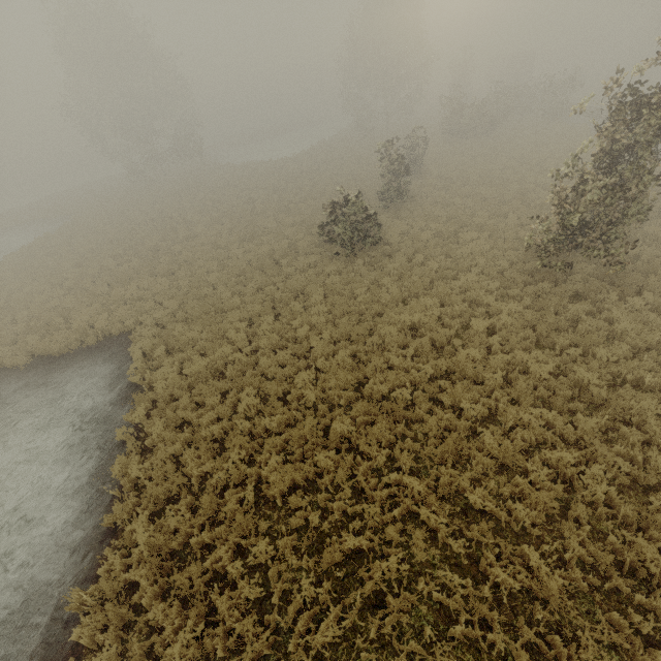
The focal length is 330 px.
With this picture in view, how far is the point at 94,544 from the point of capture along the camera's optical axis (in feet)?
24.9

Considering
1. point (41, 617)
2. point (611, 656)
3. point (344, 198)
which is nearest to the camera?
point (611, 656)

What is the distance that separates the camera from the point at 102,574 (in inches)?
271

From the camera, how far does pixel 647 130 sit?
8328 millimetres

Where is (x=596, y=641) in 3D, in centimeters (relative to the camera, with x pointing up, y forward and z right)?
(-479, 509, 409)

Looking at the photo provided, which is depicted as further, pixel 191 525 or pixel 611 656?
pixel 191 525

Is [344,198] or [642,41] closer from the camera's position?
[344,198]

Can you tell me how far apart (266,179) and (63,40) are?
1015 inches

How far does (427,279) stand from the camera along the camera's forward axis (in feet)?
44.1

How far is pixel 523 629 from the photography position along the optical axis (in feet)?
17.2

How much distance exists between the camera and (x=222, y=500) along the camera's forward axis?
7617 millimetres

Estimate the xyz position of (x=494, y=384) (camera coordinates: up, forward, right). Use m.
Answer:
(-1.46, 8.91, 4.42)

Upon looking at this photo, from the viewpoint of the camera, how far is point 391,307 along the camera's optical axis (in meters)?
12.8

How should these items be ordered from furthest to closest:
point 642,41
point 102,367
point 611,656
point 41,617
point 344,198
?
point 642,41 → point 344,198 → point 102,367 → point 41,617 → point 611,656

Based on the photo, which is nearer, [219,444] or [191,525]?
[191,525]

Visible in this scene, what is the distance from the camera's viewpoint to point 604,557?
5582mm

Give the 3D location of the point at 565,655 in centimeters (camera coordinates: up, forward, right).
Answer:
(-473, 481, 342)

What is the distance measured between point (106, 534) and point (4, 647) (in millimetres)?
2202

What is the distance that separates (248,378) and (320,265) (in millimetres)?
7634

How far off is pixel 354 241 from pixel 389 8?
3316 centimetres
